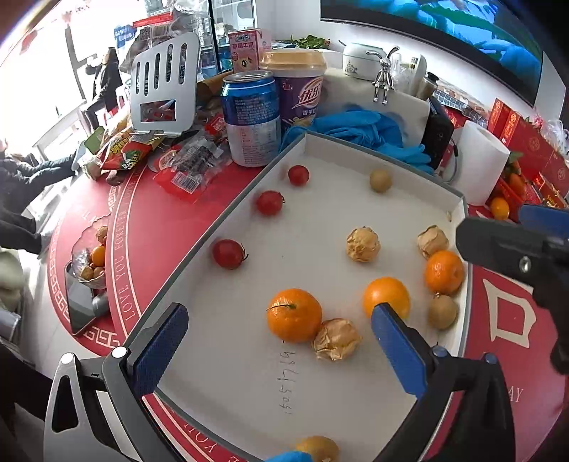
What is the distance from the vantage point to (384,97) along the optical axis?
0.202m

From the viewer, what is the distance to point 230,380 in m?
0.126

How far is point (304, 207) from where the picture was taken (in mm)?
210

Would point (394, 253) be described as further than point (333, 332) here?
Yes

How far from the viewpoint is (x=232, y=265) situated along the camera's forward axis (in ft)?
0.546

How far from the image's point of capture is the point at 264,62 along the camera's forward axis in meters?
0.183

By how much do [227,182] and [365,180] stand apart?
161 mm

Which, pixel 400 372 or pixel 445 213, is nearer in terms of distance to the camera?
pixel 400 372

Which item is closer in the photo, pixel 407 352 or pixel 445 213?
pixel 407 352

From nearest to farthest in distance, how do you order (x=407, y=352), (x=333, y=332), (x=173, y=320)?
(x=407, y=352) → (x=173, y=320) → (x=333, y=332)

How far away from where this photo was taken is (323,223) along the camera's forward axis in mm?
199

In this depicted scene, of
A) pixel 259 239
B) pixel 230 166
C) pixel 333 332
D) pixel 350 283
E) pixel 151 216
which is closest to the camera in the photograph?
pixel 333 332

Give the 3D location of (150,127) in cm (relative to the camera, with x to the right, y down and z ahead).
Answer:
(-18.4, -16.5, 24.0)

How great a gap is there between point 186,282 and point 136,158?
0.796 feet

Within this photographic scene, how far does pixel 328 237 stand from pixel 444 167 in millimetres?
224

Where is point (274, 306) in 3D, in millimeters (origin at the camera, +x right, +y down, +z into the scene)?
(-3, 39, 129)

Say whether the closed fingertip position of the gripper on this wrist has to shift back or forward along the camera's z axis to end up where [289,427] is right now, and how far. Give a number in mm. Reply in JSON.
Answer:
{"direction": "back", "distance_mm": 25}

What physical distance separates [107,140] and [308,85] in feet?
1.328

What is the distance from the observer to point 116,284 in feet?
0.566

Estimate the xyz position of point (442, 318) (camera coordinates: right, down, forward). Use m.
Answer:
(0.123, 0.058, 0.123)

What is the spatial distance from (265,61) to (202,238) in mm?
205

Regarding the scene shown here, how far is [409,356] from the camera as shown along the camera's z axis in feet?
0.213

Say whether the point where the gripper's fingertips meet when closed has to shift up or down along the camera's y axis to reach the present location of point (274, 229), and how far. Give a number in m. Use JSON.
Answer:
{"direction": "up", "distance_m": 0.047}

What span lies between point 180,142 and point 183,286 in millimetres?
211

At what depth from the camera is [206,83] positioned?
24.2 cm

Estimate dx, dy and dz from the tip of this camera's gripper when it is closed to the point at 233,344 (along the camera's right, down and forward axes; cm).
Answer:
(-3.3, 3.8, 1.0)

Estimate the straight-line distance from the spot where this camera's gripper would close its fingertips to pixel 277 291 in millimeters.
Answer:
33
